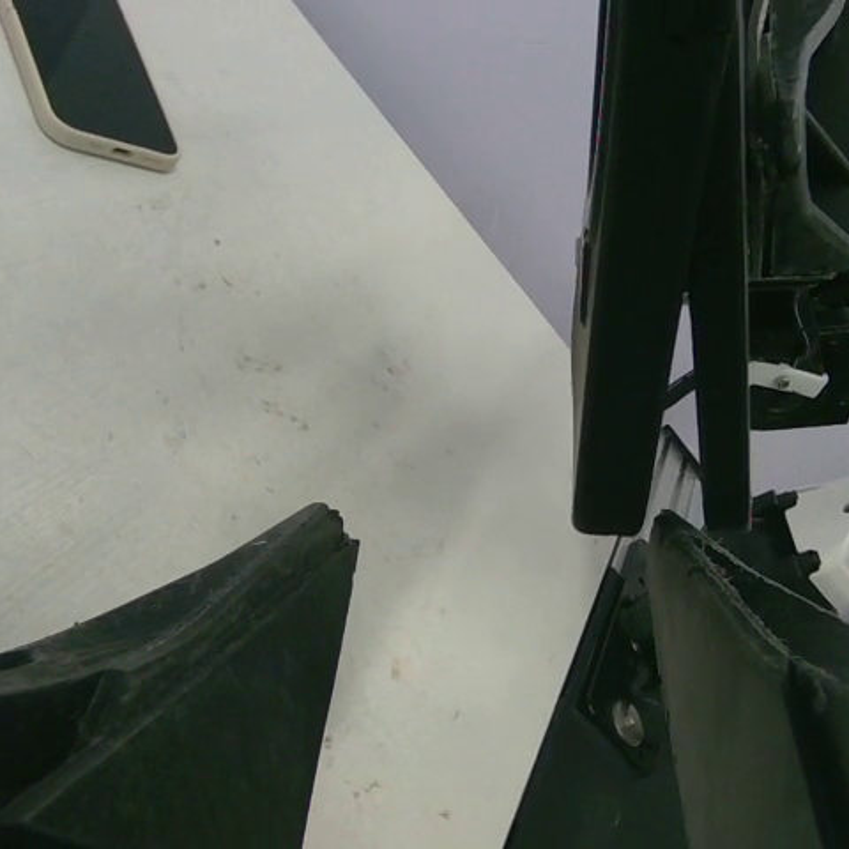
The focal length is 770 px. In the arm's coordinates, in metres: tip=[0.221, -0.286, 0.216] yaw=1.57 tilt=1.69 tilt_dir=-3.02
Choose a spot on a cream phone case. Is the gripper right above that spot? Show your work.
Cream phone case: at (68, 137)
Going straight down, the gripper lands at: (43, 816)
Offset right in the image: about -0.138 m (measured in the arm's xy plane; from this camera angle, the point appears right of the landing spot)
Offset up in the image: about 0.292 m
Image right, in the arm's axes = (cos(yaw), sin(yaw)) = (cos(1.57), sin(1.57)) = (0.001, 1.000)
Image up, in the arm's axes = (-sin(yaw), cos(yaw)) = (-1.000, 0.001)
Move = offset right * image right + offset up * image up = -0.138 * (0.001, 1.000) + 0.292 * (-1.000, 0.001) = (-0.292, -0.138) m
Target = tip + move = (0.221, -0.286) + (-0.292, -0.138) = (-0.071, -0.424) m
Length of the move = sqrt((-0.292)^2 + (-0.138)^2) = 0.323 m
Lined up (within 0.02 m)? 0.323 >= 0.02, so no
